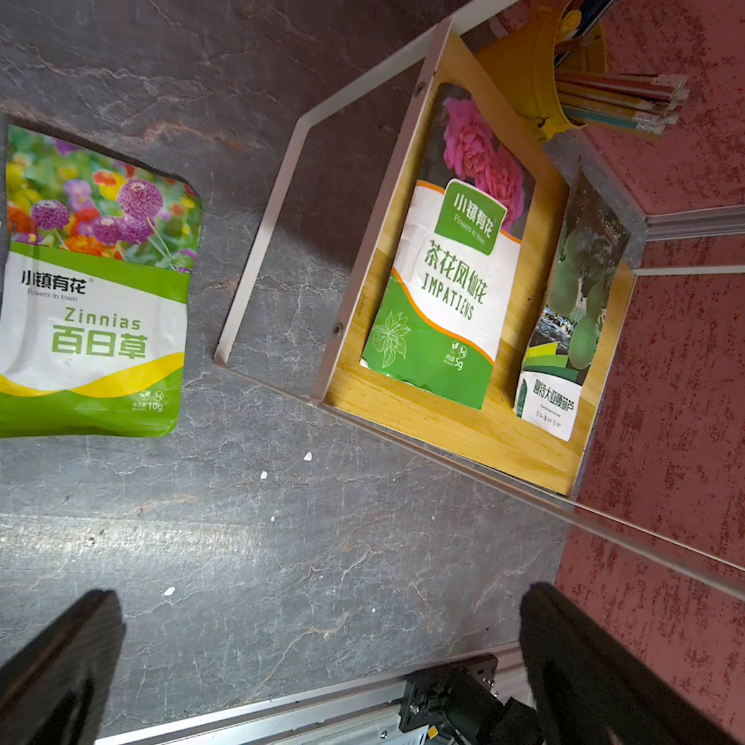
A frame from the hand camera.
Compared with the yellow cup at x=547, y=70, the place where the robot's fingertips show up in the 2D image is lower.
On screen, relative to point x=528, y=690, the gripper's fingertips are higher.
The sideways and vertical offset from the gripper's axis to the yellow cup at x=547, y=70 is 19.0 cm right and 13.9 cm up.
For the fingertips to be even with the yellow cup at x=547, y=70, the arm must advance 35.3 cm.
